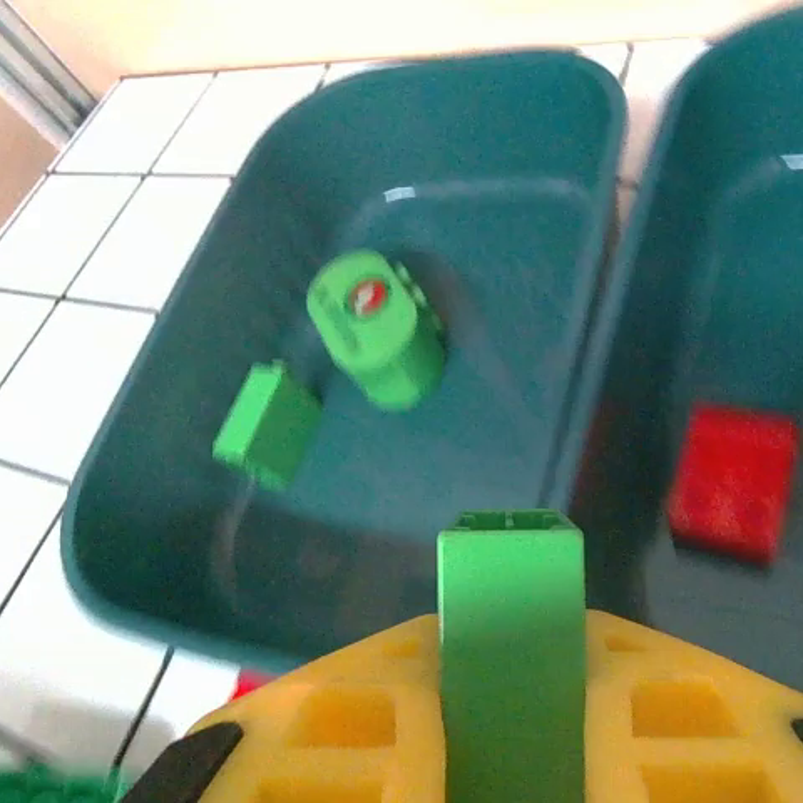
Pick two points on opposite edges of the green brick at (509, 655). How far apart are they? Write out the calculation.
True span ≈ 1.5 cm
Opposite edges: (439, 655), (586, 655)
Span in pixels = 586 − 439 = 147 px
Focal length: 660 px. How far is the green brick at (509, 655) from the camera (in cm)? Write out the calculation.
Distance = focal length × true span ÷ span in pixels = 660 × 1.5 ÷ 147 = 6.7 cm
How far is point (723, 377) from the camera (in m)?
0.238
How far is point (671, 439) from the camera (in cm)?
23.0
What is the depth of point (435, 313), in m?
0.294
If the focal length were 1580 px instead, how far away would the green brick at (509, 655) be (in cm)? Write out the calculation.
Distance = focal length × true span ÷ span in pixels = 1580 × 1.5 ÷ 147 = 16.1 cm
